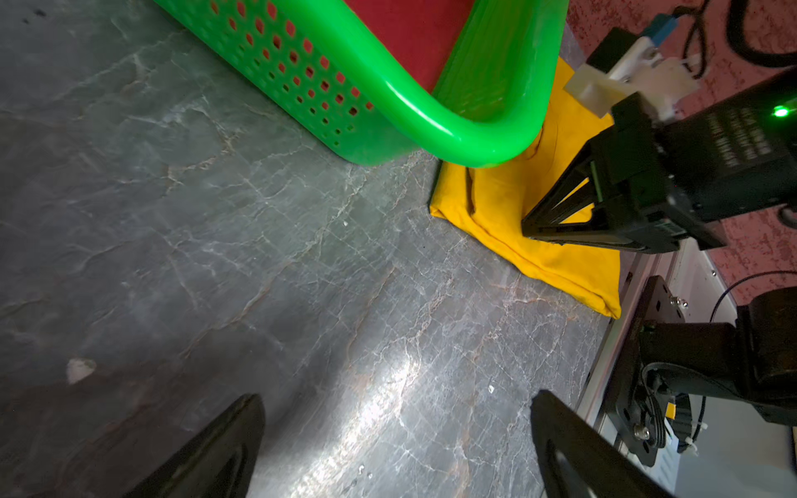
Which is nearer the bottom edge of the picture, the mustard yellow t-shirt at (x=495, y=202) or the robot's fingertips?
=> the robot's fingertips
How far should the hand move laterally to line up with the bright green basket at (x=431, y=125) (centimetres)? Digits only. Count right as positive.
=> 1.2
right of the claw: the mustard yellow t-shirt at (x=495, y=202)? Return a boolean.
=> true
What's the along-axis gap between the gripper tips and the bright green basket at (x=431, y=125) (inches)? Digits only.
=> 1.4
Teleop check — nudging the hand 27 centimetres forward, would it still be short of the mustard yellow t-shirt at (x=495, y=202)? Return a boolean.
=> false
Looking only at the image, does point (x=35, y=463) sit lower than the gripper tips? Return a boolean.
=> true
